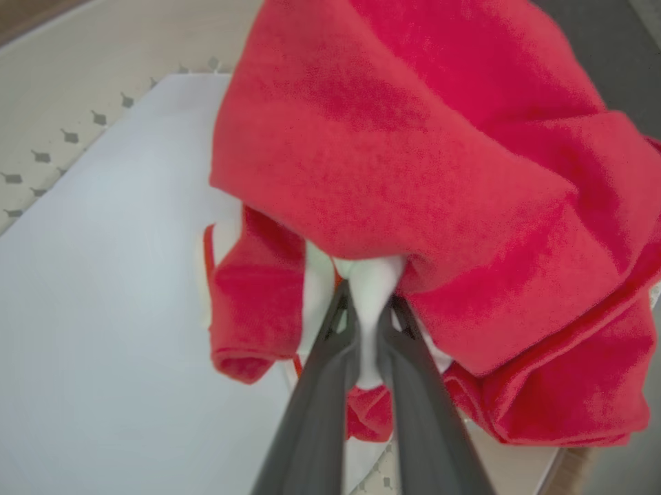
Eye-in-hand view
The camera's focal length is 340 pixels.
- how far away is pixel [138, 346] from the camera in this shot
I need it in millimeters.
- 165 millimeters
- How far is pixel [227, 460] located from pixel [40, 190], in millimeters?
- 154 millimeters
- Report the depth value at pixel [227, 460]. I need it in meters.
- 0.171 meters
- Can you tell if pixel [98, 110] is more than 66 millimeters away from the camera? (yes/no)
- Yes
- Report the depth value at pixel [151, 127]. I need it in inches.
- 6.5 inches
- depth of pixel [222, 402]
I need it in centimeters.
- 17.1 centimeters
